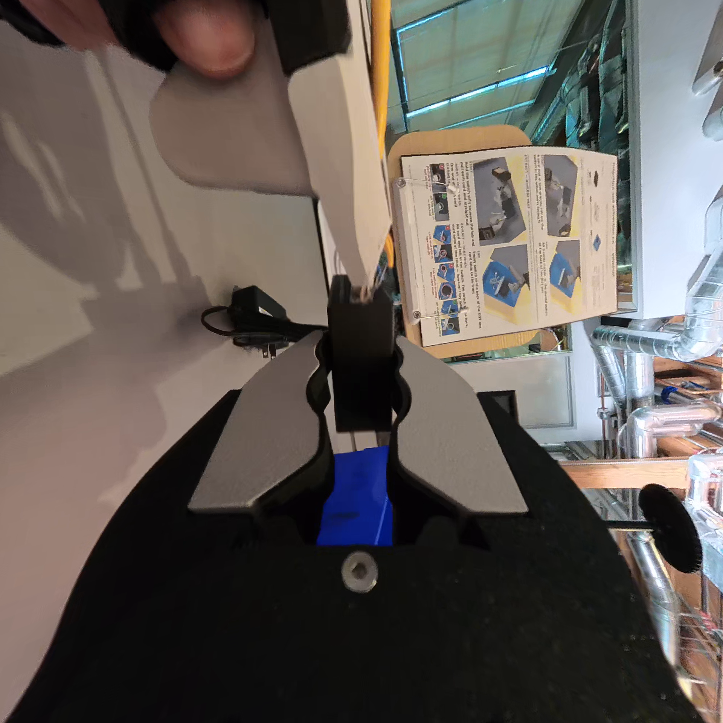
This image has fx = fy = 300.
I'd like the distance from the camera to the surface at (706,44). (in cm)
202.1 centimetres.
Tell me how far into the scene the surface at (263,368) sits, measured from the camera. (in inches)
4.0 inches.
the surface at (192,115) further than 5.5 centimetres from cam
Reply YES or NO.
YES.
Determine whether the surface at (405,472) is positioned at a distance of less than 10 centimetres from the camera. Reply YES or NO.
YES.
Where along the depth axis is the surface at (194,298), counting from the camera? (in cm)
22.3 centimetres.
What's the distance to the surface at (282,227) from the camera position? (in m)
0.369 metres.
